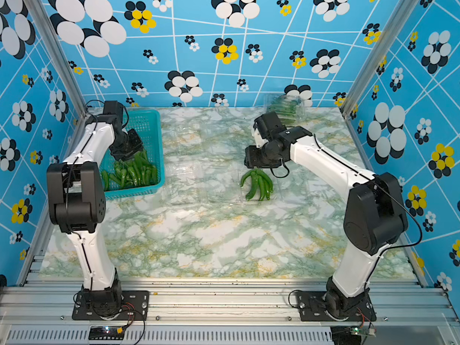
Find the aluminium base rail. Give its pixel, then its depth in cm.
(185, 310), 74.5 cm
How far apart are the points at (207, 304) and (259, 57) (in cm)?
85.7
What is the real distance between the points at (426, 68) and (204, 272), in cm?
90.6
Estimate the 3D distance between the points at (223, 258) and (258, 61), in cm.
73.1
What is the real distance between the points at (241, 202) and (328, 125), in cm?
53.5
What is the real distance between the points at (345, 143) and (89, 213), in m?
0.999
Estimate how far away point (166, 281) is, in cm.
81.5
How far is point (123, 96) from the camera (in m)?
1.219
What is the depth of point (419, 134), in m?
0.862
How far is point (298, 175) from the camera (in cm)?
101.8
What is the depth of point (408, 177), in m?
0.900
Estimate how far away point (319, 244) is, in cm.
86.5
